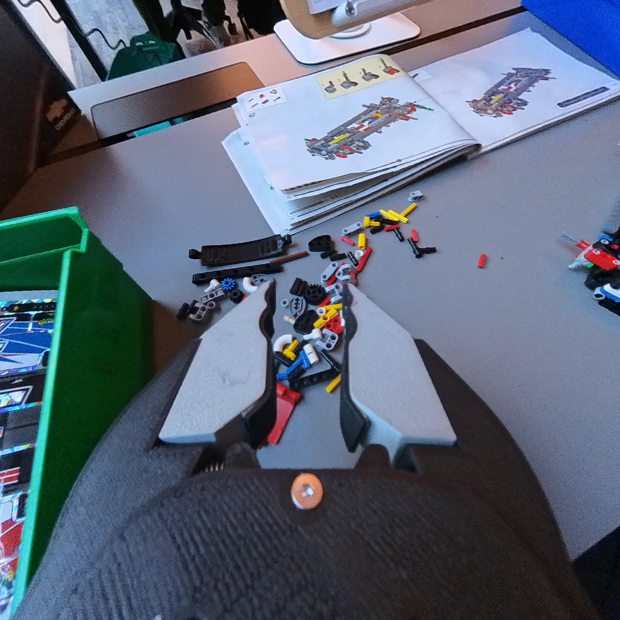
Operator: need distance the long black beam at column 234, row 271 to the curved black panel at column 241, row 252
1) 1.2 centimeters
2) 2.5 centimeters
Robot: 2) 2.5 centimeters
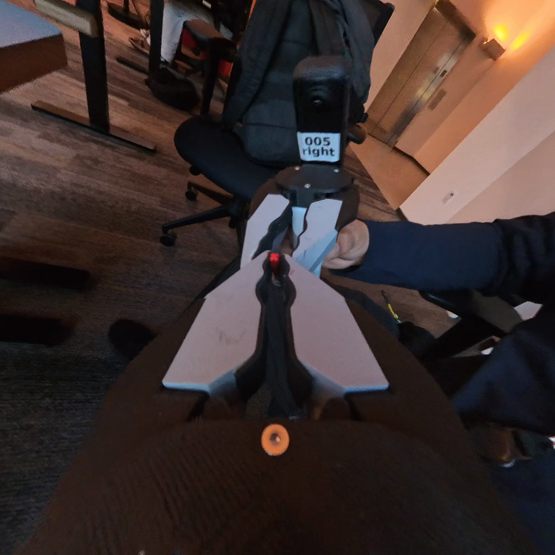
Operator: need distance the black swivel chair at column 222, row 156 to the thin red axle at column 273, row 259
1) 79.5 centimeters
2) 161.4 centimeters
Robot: 1) 79.5 centimeters
